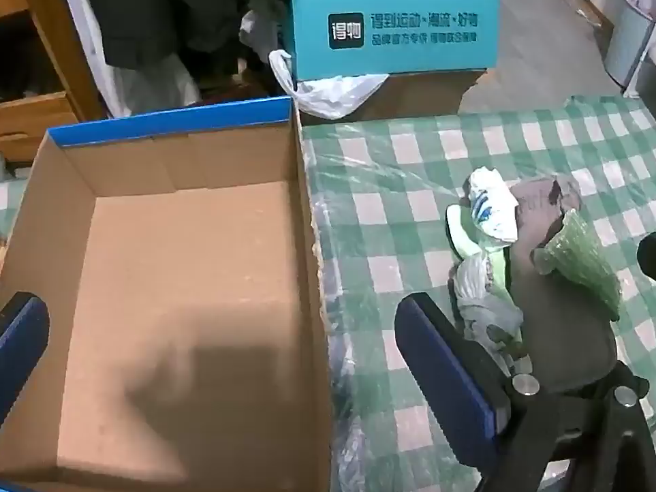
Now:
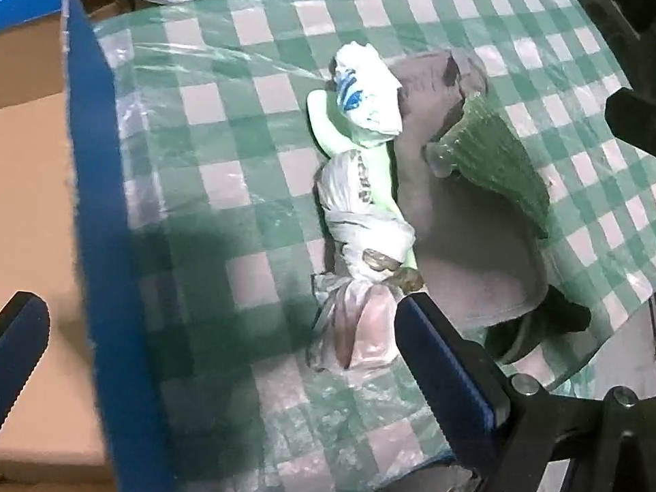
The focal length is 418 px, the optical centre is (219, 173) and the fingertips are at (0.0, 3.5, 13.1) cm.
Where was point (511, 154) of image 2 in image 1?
[596, 257]
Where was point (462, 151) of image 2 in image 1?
[561, 254]
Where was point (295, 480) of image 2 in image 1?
out of view
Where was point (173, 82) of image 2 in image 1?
[347, 189]
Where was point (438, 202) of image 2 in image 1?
[540, 293]
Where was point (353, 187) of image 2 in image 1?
[482, 280]
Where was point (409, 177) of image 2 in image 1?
[520, 274]
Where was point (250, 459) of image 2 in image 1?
[384, 488]
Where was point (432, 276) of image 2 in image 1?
[533, 348]
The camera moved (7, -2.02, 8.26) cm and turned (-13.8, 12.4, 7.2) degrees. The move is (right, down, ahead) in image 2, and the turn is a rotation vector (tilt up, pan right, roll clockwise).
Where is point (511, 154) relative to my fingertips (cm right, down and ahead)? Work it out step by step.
In image 1: (596, 257)
Lens distortion: too large to triangulate
Depth ≈ 23.8 cm
Right of the camera ≈ 20.2 cm
Down from the camera ≈ -1.3 cm
From the fingertips = (right, down, depth) − fingertips = (20.2, -1.3, 23.8) − (0.0, 3.5, 13.1) = (20.2, -4.8, 10.7) cm
Would closing now pinch that exact spot? no
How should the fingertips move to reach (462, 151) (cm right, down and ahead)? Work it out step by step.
In image 1: (561, 254)
Lens distortion: too large to triangulate
Depth ≈ 23.8 cm
Right of the camera ≈ 15.8 cm
Down from the camera ≈ -1.4 cm
From the fingertips = (right, down, depth) − fingertips = (15.8, -1.4, 23.8) − (0.0, 3.5, 13.1) = (15.8, -4.9, 10.7) cm
Would closing now pinch that exact spot? no
